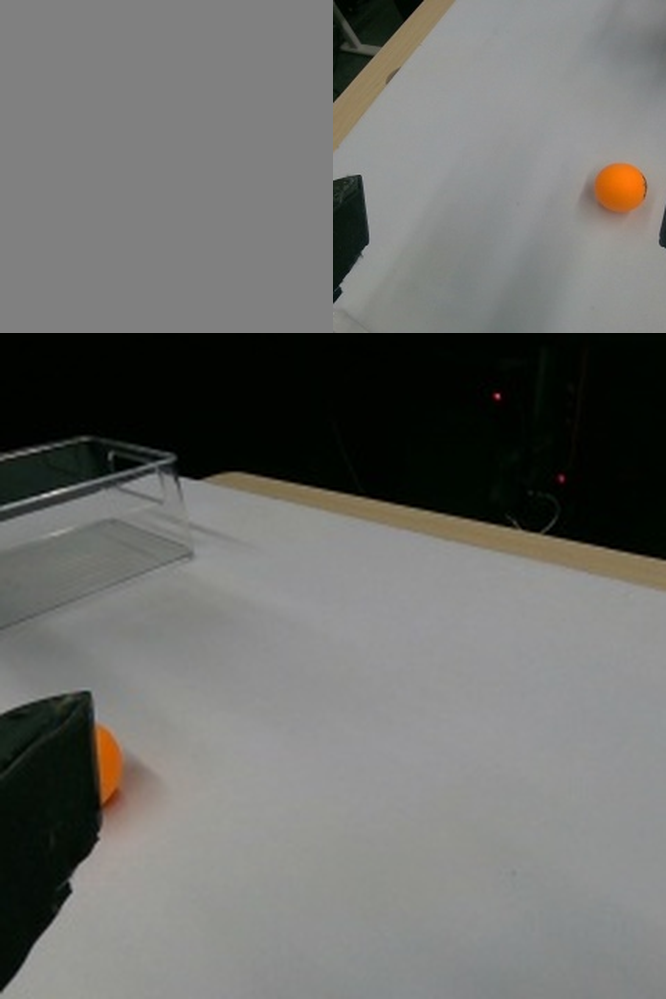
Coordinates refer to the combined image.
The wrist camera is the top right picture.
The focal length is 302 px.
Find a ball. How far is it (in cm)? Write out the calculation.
Pixel: (622, 188)
Edge pixels: (601, 169), (637, 206)
Apparent size = √((637 - 601)² + (206 - 169)²) = 52 px
True size ≈ 3.9 cm
Distance = focal length · true size / apparent size = 302 · 3.9 / 52 = 22.6 cm
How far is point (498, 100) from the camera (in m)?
0.362
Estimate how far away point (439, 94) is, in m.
0.390
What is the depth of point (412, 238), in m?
0.291
